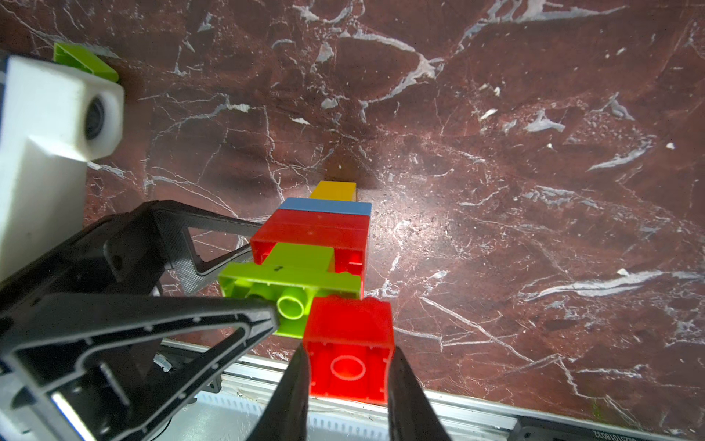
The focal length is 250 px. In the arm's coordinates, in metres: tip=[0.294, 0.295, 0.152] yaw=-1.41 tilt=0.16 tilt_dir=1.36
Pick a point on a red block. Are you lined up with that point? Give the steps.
Red block: pixel (349, 334)
Where the gripper would land: (348, 357)
Offset right in the picture ≈ 0.000 m
Offset up in the picture ≈ 0.014 m
Picture right, in the arm's axes = (cos(yaw), sin(yaw)) = (cos(-1.41), sin(-1.41)) = (0.160, -0.987)
Picture up, in the arm's axes = (-sin(yaw), cos(yaw)) = (0.987, 0.160)
Move = offset right * picture right + offset up * picture up = 0.000 * (0.160, -0.987) + 0.014 * (0.987, 0.160) = (0.014, 0.002) m
Target = tip + move = (0.294, 0.295) + (0.014, 0.002) = (0.308, 0.297) m
Distance to move = sqrt(0.014^2 + 0.002^2) = 0.014 m
Lined up (within 0.02 m)? 0.014 < 0.02, so yes
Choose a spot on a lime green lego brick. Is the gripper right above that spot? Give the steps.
Lime green lego brick: pixel (72, 56)
Where the gripper would land: (348, 357)
Offset right in the picture ≈ -0.234 m
Offset up in the picture ≈ 0.113 m
Picture right, in the arm's axes = (cos(yaw), sin(yaw)) = (cos(-1.41), sin(-1.41)) = (0.160, -0.987)
Picture up, in the arm's axes = (-sin(yaw), cos(yaw)) = (0.987, 0.160)
Move = offset right * picture right + offset up * picture up = -0.234 * (0.160, -0.987) + 0.113 * (0.987, 0.160) = (0.074, 0.249) m
Target = tip + move = (0.294, 0.295) + (0.074, 0.249) = (0.368, 0.544) m
Distance to move = sqrt(0.074^2 + 0.249^2) = 0.260 m
Lined up (within 0.02 m)? 0.260 >= 0.02, so no
